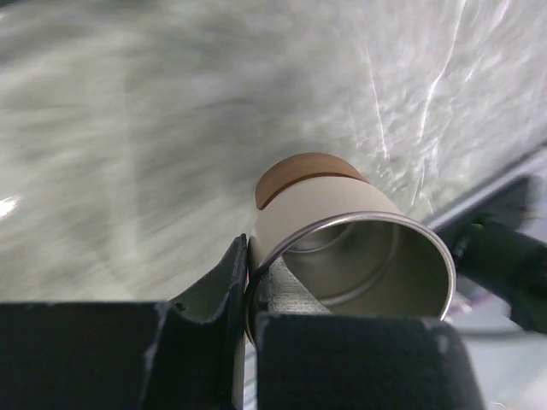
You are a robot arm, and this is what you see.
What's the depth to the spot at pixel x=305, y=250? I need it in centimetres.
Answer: 18.2 cm
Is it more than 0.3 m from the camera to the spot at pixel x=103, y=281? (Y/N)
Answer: N
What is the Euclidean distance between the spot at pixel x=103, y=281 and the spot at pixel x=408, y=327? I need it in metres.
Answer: 0.193 m
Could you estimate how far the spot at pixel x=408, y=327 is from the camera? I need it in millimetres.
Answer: 32 mm
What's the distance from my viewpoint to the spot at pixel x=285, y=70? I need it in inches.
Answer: 7.4 in
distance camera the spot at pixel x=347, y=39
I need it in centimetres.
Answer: 19.9 cm
